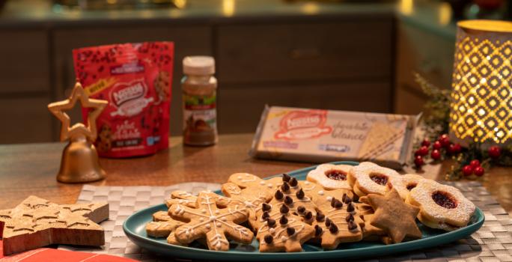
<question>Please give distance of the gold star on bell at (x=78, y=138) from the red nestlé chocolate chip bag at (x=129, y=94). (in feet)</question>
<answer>approx. 0.4 ft</answer>
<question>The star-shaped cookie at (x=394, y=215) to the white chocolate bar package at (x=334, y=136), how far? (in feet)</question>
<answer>approx. 1.0 ft</answer>
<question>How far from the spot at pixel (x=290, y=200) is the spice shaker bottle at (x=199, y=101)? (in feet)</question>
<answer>approx. 1.1 ft</answer>
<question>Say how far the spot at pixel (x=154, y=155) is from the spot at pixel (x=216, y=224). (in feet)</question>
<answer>approx. 1.2 ft</answer>
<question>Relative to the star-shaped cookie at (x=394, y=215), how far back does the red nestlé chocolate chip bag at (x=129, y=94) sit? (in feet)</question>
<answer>approx. 1.0 ft</answer>
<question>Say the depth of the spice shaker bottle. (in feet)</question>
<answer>approx. 5.2 ft</answer>
